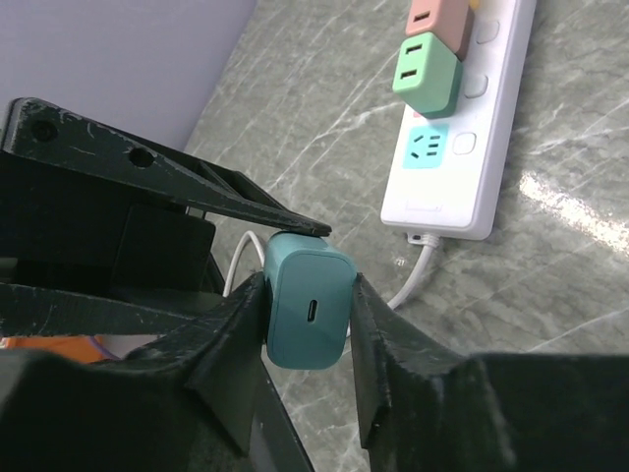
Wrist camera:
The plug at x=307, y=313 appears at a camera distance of 134 mm.
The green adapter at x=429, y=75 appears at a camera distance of 249 mm.
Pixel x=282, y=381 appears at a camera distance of 379 mm.
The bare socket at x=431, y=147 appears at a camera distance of 281 mm.
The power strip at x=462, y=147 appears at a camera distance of 263 mm.
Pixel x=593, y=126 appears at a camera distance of 236 mm.
